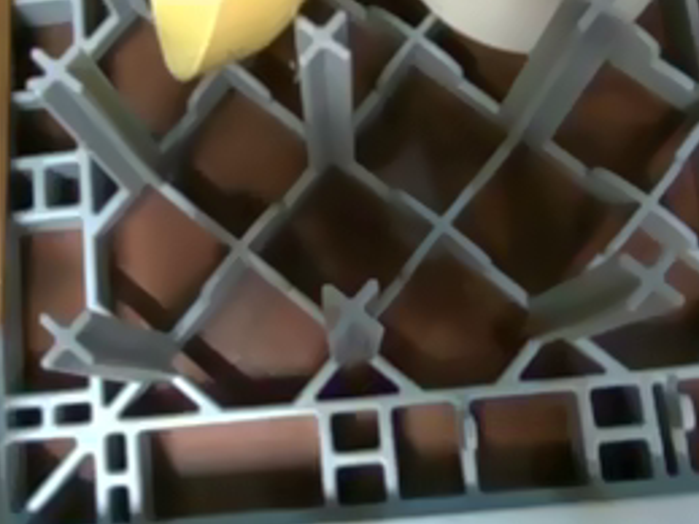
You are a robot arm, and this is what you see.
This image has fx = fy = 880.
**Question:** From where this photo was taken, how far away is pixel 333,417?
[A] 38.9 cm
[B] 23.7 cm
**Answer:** B

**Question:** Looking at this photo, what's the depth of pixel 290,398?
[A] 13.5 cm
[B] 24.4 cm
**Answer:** B

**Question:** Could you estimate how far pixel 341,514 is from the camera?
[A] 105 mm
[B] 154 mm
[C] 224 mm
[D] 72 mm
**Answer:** C

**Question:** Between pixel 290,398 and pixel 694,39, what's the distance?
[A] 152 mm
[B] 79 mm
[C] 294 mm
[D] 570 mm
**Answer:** A

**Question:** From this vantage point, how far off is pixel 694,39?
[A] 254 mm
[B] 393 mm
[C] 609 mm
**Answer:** A

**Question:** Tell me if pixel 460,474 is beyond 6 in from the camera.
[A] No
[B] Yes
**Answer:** B

